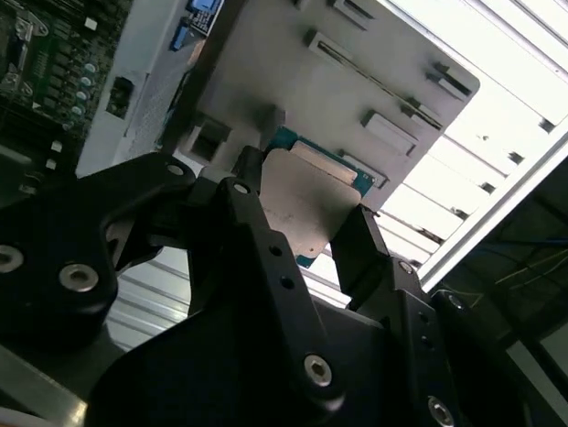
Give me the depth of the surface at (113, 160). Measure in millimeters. 192
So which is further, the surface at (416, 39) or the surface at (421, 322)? surface at (416, 39)
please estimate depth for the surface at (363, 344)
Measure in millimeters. 83
